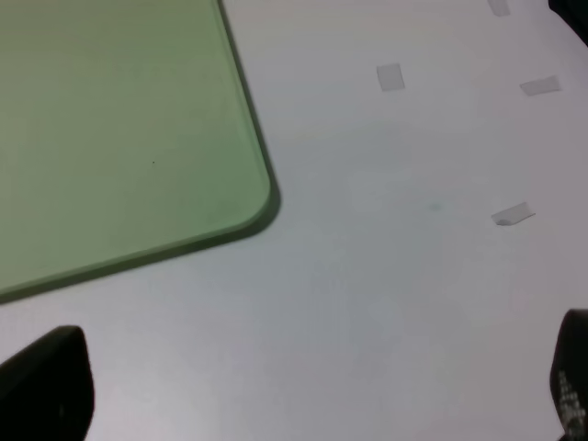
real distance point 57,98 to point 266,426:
33cm
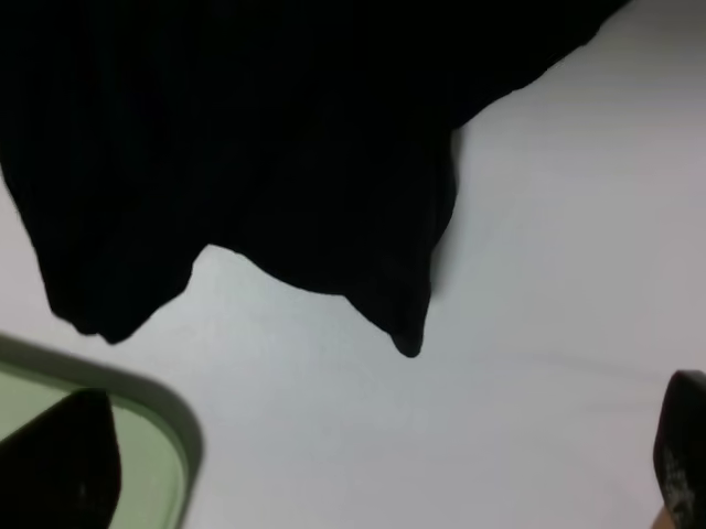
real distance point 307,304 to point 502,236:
8cm
